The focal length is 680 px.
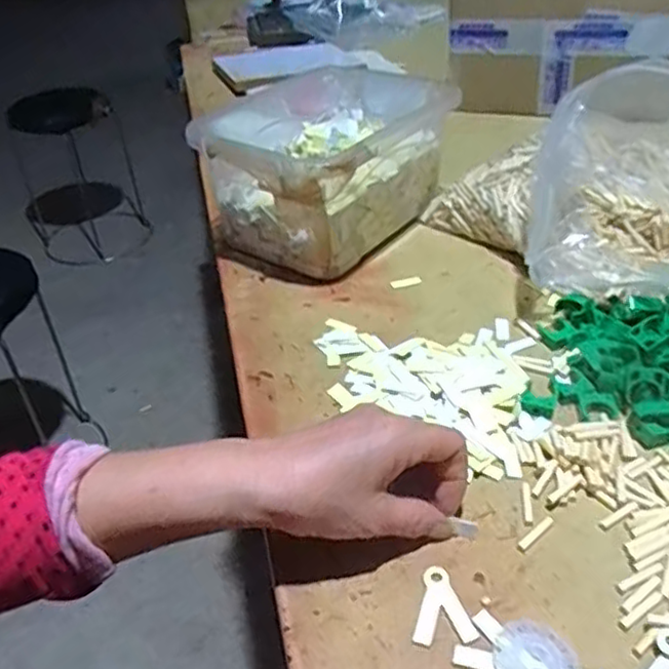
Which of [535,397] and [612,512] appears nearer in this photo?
[612,512]

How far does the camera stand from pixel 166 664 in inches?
41.79

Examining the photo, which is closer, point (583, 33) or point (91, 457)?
point (91, 457)

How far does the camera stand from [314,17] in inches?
50.58

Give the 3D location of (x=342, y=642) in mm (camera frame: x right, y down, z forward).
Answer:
(4, 157, 347)

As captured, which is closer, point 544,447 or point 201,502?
point 201,502

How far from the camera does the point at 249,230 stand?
64.2 cm

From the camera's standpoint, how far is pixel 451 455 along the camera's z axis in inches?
15.08

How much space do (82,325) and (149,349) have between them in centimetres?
17.4

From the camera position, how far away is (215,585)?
1149 mm

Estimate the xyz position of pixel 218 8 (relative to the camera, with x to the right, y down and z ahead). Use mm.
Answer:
(-280, -784, 1637)

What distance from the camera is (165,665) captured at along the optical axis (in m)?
1.060

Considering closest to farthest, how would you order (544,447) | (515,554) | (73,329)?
(515,554) → (544,447) → (73,329)

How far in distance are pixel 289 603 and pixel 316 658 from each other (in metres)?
0.032

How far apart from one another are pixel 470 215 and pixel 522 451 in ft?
0.928

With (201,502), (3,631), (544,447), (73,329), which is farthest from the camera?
(73,329)

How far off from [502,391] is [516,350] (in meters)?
0.065

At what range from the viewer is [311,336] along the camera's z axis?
55.5cm

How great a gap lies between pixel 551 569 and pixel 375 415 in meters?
0.130

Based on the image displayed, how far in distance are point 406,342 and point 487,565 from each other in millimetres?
205

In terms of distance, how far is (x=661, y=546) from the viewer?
1.239 feet

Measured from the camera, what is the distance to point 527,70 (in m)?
1.061

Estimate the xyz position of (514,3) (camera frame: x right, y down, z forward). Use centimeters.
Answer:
(22.7, -41.8, 85.9)
